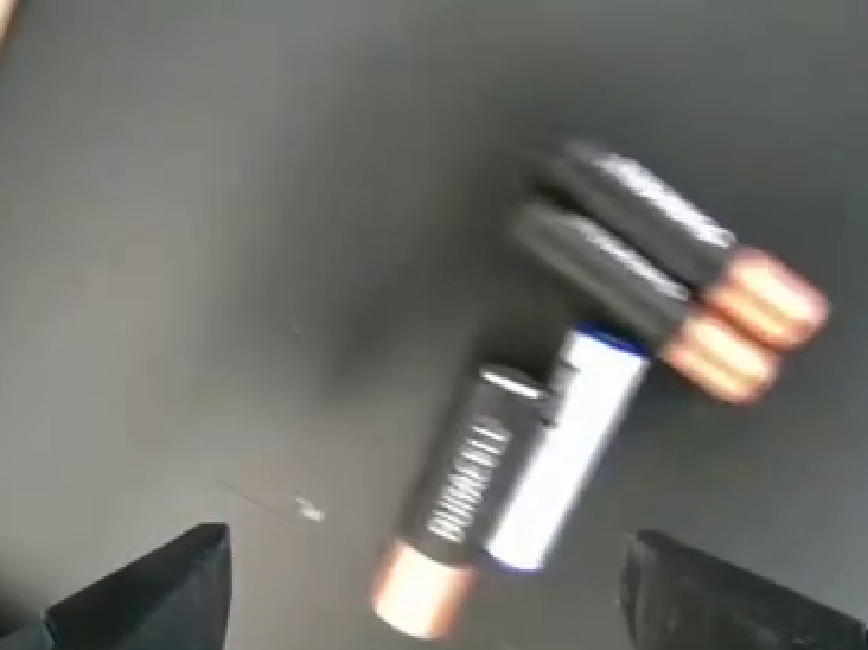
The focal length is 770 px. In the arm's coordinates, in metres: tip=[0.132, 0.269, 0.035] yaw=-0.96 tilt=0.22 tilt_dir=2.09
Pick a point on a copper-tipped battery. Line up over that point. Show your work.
Copper-tipped battery: at (425, 582)
Going straight down, the gripper lands at: (446, 511)
Error right in the picture ~ -0.003 m
Error up in the picture ~ -0.013 m
Picture right, in the arm's axes = (cos(yaw), sin(yaw)) = (cos(-0.96), sin(-0.96)) = (0.574, -0.819)
Picture up, in the arm's axes = (-sin(yaw), cos(yaw)) = (0.819, 0.574)
Move = error right * picture right + error up * picture up = -0.003 * (0.574, -0.819) + (-0.013) * (0.819, 0.574) = (-0.012, -0.005) m
New position = tip + move = (0.132, 0.269) + (-0.012, -0.005) = (0.120, 0.264) m
Distance to move = sqrt((-0.012)**2 + (-0.005)**2) = 0.013 m
Lined up already (within 0.02 m)? 0.013 < 0.02, so yes
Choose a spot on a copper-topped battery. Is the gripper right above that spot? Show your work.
Copper-topped battery: at (641, 297)
Going straight down, the gripper lands at: (446, 511)
Error right in the picture ~ 0.027 m
Error up in the picture ~ 0.036 m
Picture right, in the arm's axes = (cos(yaw), sin(yaw)) = (cos(-0.96), sin(-0.96)) = (0.574, -0.819)
Picture up, in the arm's axes = (-sin(yaw), cos(yaw)) = (0.819, 0.574)
Move = error right * picture right + error up * picture up = 0.027 * (0.574, -0.819) + 0.036 * (0.819, 0.574) = (0.045, -0.001) m
New position = tip + move = (0.132, 0.269) + (0.045, -0.001) = (0.177, 0.268) m
Distance to move = sqrt(0.045**2 + (-0.001)**2) = 0.045 m
Lined up (within 0.02 m)? 0.045 >= 0.02, so no
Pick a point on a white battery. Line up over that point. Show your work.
White battery: at (598, 373)
Going straight down, the gripper lands at: (446, 511)
Error right in the picture ~ 0.022 m
Error up in the picture ~ 0.023 m
Picture right, in the arm's axes = (cos(yaw), sin(yaw)) = (cos(-0.96), sin(-0.96)) = (0.574, -0.819)
Picture up, in the arm's axes = (-sin(yaw), cos(yaw)) = (0.819, 0.574)
Move = error right * picture right + error up * picture up = 0.022 * (0.574, -0.819) + 0.023 * (0.819, 0.574) = (0.031, -0.005) m
New position = tip + move = (0.132, 0.269) + (0.031, -0.005) = (0.163, 0.264) m
Distance to move = sqrt(0.031**2 + (-0.005)**2) = 0.031 m
Lined up already (within 0.02 m)? 0.031 >= 0.02, so no
